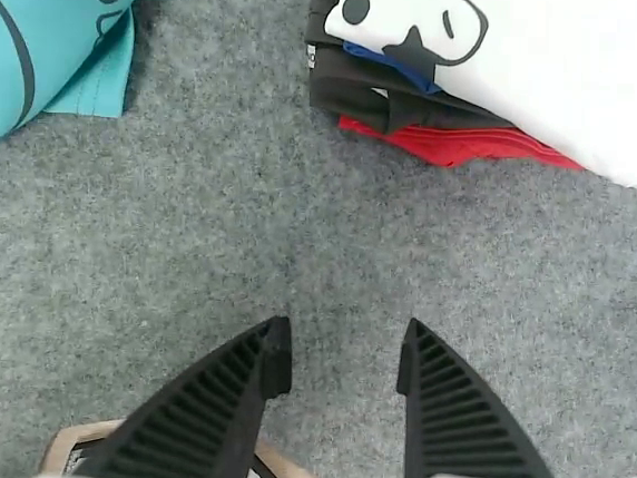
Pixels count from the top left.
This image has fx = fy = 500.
> Q: distance between point (510, 224) and point (417, 296) (centimetres)?
6.3 centimetres
> If I'm looking through this camera, how far away is point (391, 315) (centimetres)?
25.6 centimetres
> How do point (201, 197) and point (224, 449) compare, which is closer to the camera?
point (224, 449)
> Where along the depth axis is point (96, 195), counting from the camera (centimetres)?
23.1 centimetres
> Let me know the depth of point (239, 140). In centimetres, please.
23.8 centimetres
> Can you tell how far point (417, 296) is from the camera (centimetres)?
25.7 centimetres
> How far off is point (510, 224) from whoever took this picture (centimetres)?
26.3 centimetres
